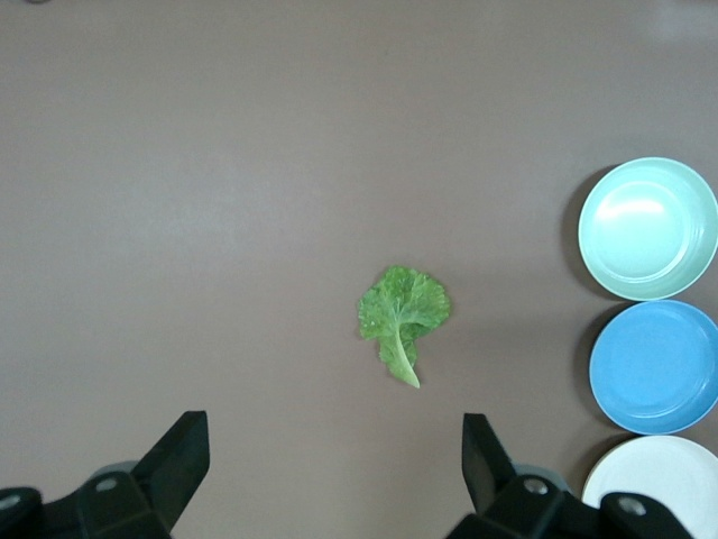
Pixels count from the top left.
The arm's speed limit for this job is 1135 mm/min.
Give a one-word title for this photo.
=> Tabletop
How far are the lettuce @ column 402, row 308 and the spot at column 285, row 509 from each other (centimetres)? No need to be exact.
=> around 36 cm
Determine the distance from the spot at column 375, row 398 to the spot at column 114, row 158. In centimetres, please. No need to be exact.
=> around 51 cm
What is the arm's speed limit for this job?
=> The arm's speed limit is 1135 mm/min.
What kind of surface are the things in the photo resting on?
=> They are resting on a plain, smooth grey surface.
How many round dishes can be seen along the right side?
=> Three dishes
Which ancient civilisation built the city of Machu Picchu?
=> The Inca
